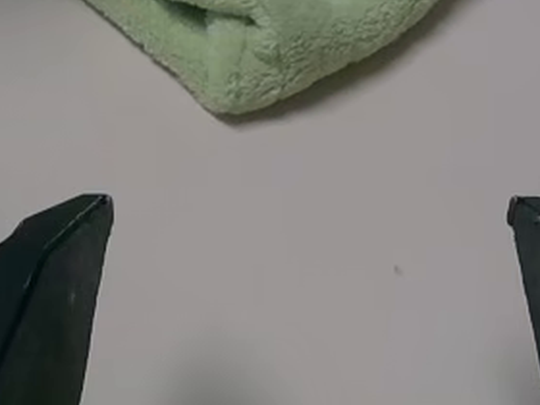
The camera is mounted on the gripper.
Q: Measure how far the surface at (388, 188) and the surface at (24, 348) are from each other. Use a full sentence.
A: The straight-line distance between the surface at (388, 188) and the surface at (24, 348) is 139 mm.
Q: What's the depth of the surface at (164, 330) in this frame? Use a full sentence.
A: From the look of it, the surface at (164, 330) is 180 mm from the camera.
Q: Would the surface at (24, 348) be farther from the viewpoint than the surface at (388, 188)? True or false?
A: false
